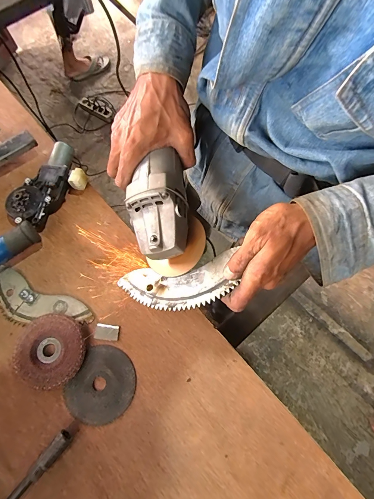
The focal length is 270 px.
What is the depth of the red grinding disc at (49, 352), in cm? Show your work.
Edges: (49, 314), (49, 389)
True size ≈ 9.4 cm
Size in pixels = 389 − 314 = 75 px
Distance = focal length × true size ÷ size in pixels = 270 × 9.4 ÷ 75 = 33.8 cm
